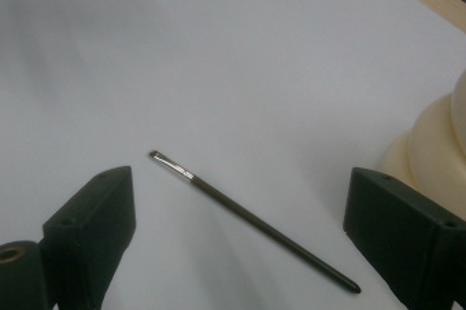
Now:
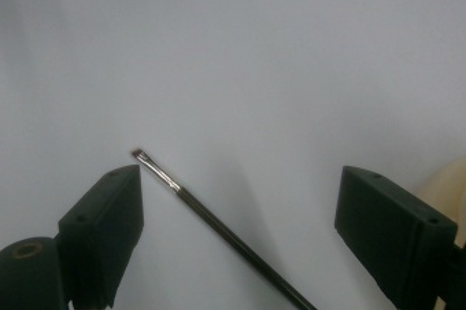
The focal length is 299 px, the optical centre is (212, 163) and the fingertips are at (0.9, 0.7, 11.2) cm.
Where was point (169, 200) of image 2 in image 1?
[183, 188]
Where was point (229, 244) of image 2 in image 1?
[248, 222]
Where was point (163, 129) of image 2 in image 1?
[173, 133]
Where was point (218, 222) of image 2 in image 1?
[234, 204]
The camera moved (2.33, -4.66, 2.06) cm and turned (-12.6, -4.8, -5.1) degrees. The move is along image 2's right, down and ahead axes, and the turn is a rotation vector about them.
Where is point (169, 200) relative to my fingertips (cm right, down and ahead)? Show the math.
Same point in image 1: (183, 188)
Lens distortion: small
With the camera's turn undone = (183, 188) rotated by (12.6, 4.8, 5.1) degrees = (209, 120)
Disparity in y = 120 - 200 = -80 px
Pixels from centre = 120 - 163 = -43 px
Depth = (focal length * move down - pixels from centre * move ahead) / disparity = (299 * (-4.66) - (-43) * 2.06) / (-80) = (-1393.34 - (-88.58)) / (-80) = -1304.76 / (-80) = 16.3 cm
Right of the camera = (x - centre x) * depth / focal length = (169 - 212) * 16.3 / 299 = -2.3 cm
Down from the camera = (y - centre y) * depth / focal length = (200 - 163) * 16.3 / 299 = 2.0 cm
From the fingertips = (right, down, depth) - fingertips = (-2.3, 2.0, 16.3) - (0.9, 0.7, 11.2) = (-3.2, 1.3, 5.1) cm
Is that point where the fingertips would close? no
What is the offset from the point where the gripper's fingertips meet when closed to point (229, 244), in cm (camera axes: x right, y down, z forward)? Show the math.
Same point in image 1: (248, 222)
Lens distortion: small
With the camera's turn undone = (248, 222) rotated by (12.6, 4.8, 5.1) degrees = (270, 160)
Disparity in y = 160 - 244 = -84 px
Pixels from centre = 160 - 163 = -3 px
Depth = (focal length * move down - pixels from centre * move ahead) / disparity = (299 * (-4.66) - (-3) * 2.06) / (-84) = (-1393.34 - (-6.18)) / (-84) = -1387.16 / (-84) = 16.5 cm
Right of the camera = (x - centre x) * depth / focal length = (229 - 212) * 16.5 / 299 = 0.9 cm
Down from the camera = (y - centre y) * depth / focal length = (244 - 163) * 16.5 / 299 = 4.5 cm
From the fingertips = (right, down, depth) - fingertips = (0.9, 4.5, 16.5) - (0.9, 0.7, 11.2) = (0.0, 3.8, 5.3) cm
Is that point where the fingertips would close? no
